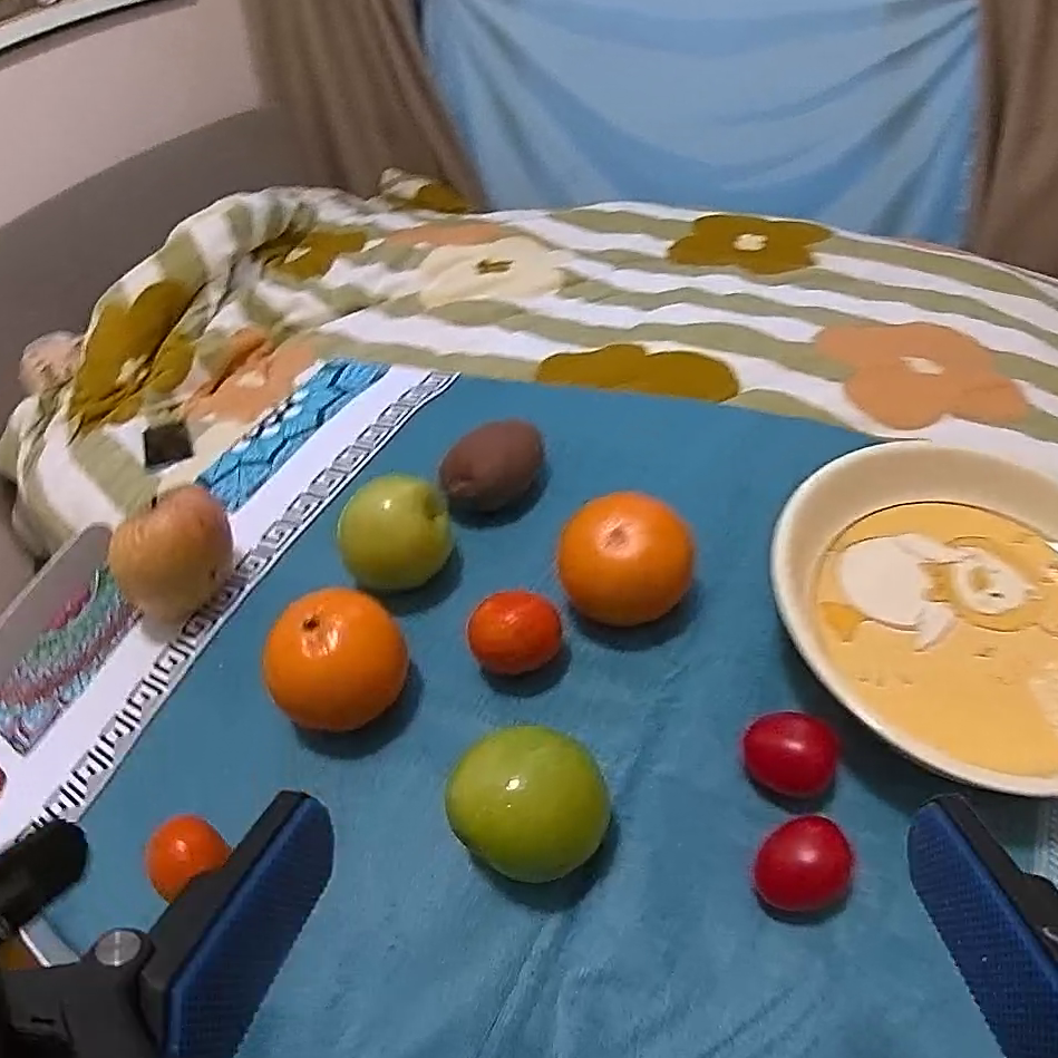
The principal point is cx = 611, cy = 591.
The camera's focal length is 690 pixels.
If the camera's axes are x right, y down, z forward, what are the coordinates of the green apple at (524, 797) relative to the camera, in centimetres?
(-2.8, 5.8, 20.2)
